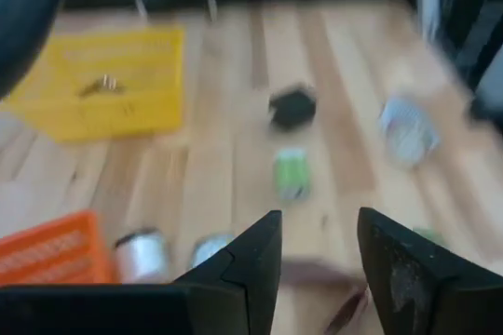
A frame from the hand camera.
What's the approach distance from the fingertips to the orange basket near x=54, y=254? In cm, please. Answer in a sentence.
The forward offset of the orange basket near x=54, y=254 from the gripper's fingertips along the gripper's axis is 7.3 cm.

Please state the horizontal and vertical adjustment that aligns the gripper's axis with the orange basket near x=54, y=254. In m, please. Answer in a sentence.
Aligning the claw with the orange basket near x=54, y=254 in the tool frame takes 0.174 m to the left and 0.067 m down.

